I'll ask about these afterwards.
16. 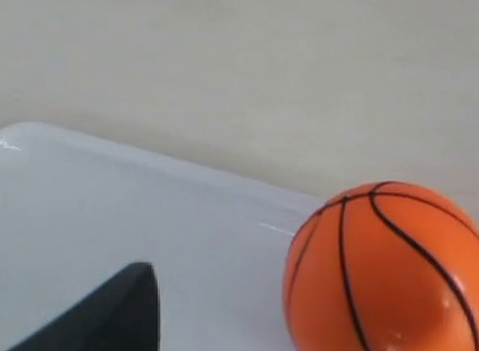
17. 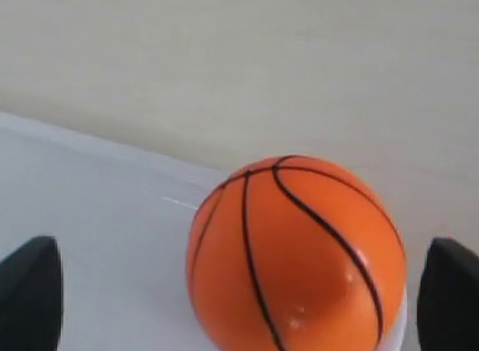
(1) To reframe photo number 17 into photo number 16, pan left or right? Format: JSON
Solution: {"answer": "left"}
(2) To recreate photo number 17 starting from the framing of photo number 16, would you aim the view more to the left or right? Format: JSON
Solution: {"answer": "right"}
